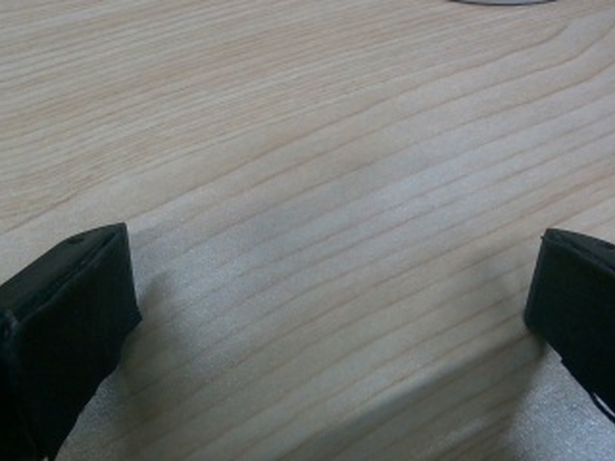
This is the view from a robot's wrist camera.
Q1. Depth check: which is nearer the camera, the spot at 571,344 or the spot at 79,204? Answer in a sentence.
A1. From the camera's viewpoint, the closer of the spot at 571,344 and the spot at 79,204 is the spot at 571,344.

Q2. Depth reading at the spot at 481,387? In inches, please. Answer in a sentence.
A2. From where the picture was taken, the spot at 481,387 is about 4.0in away.

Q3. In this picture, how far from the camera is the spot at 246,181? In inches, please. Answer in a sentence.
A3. The depth of the spot at 246,181 is 4.8in.

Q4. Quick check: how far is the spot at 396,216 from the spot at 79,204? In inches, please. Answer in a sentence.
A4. The spot at 396,216 and the spot at 79,204 are 3.5in apart.

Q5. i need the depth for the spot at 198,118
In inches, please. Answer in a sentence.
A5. The estimated depth of the spot at 198,118 from the camera is 5.1in.

